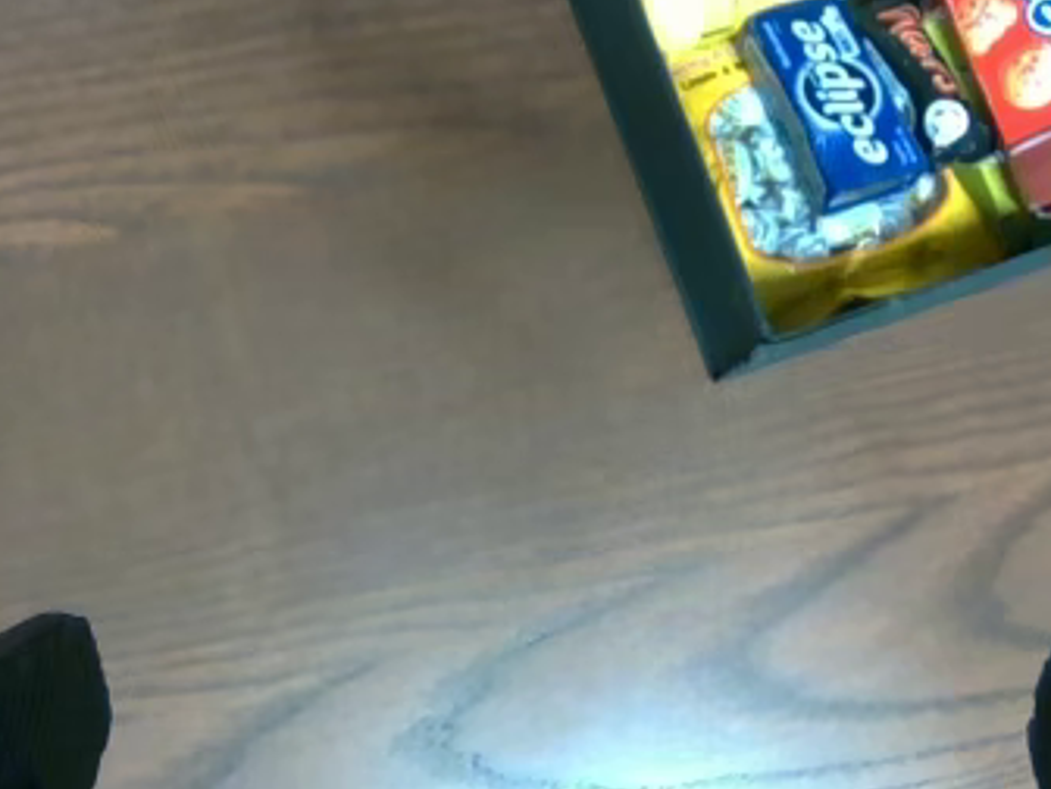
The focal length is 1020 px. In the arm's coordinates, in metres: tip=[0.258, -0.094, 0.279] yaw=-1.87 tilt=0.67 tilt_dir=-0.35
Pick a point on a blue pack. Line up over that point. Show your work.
Blue pack: pixel (836, 95)
Going straight down, the gripper lands at: (524, 571)
Gap right in the image ~ 0.106 m
Gap up in the image ~ 0.166 m
Image right, in the arm's axes = (cos(yaw), sin(yaw)) = (cos(-1.87), sin(-1.87)) = (-0.295, -0.956)
Image up, in the arm's axes = (-sin(yaw), cos(yaw)) = (0.956, -0.295)
Move = gap right * image right + gap up * image up = 0.106 * (-0.295, -0.956) + 0.166 * (0.956, -0.295) = (0.127, -0.150) m
Goal = tip + move = (0.258, -0.094) + (0.127, -0.150) = (0.385, -0.244) m
Length of the move = sqrt(0.127**2 + (-0.150)**2) = 0.197 m
Lined up already (within 0.02 m)? 0.197 >= 0.02, so no
